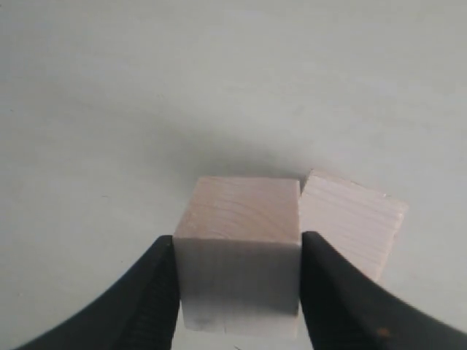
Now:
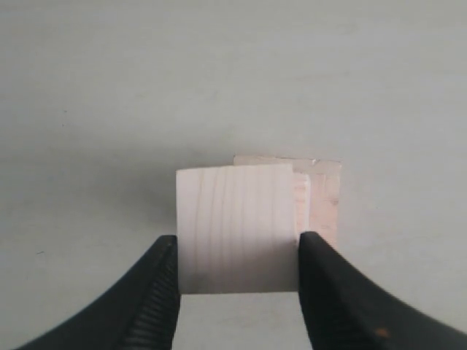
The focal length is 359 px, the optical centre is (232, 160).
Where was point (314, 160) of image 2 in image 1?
[384, 194]
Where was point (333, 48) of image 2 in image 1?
[421, 100]
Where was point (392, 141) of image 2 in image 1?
[452, 198]
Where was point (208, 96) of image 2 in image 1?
[293, 108]
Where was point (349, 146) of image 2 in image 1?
[410, 191]
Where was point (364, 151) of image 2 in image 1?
[423, 200]
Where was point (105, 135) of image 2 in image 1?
[192, 115]
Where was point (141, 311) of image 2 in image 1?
on the gripper
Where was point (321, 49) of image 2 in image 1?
[410, 97]
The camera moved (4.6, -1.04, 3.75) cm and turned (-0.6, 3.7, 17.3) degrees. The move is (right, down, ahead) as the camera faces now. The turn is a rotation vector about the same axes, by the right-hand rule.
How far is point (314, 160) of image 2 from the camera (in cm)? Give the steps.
In image 1: (384, 194)
Lens distortion: small
Without the rotation = (384, 194) rotated by (0.6, -3.7, -17.3) degrees = (360, 147)
Disparity in x = 360 - 314 = 46 px
Pixels from centre = 360 - 232 = 128 px
Depth = (focal length · move right - pixels from centre · move ahead) / disparity = (359 · 4.6 - 128 · 3.75) / 46 = (1651.4 - 480) / 46 = 1171.4 / 46 = 25.5 cm
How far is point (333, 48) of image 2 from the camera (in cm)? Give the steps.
In image 1: (421, 100)
Lens distortion: small
Without the rotation = (421, 100) rotated by (0.6, -3.7, -17.3) degrees = (367, 49)
Disparity in x = 367 - 333 = 34 px
Pixels from centre = 367 - 232 = 135 px
Depth = (focal length · move right - pixels from centre · move ahead) / disparity = (359 · 4.6 - 135 · 3.75) / 34 = (1651.4 - 506.25) / 34 = 1145.15 / 34 = 33.7 cm
